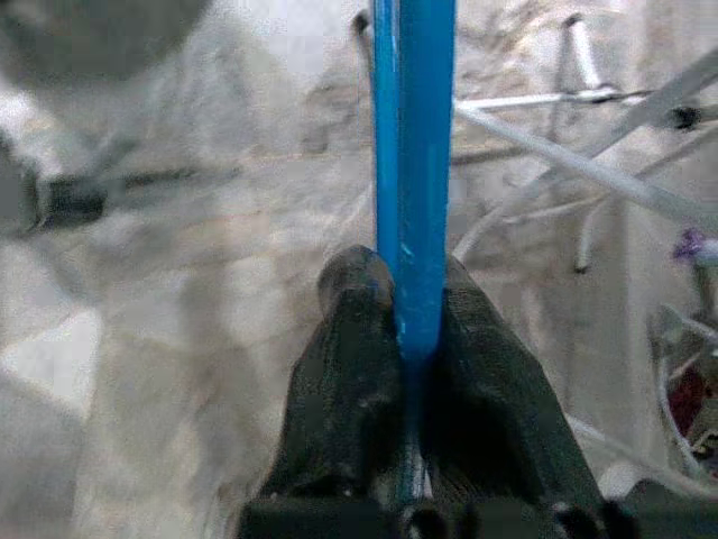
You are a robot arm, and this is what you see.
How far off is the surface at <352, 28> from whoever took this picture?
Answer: That's 84 cm.
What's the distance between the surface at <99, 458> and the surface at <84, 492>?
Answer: Around 6 cm.
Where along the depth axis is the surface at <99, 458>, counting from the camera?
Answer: Somewhere near 74 cm.
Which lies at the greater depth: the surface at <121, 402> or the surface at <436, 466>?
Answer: The farther one is the surface at <121, 402>.
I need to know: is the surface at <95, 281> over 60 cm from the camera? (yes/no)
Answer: Yes.
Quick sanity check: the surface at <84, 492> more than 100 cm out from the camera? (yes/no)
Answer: No.
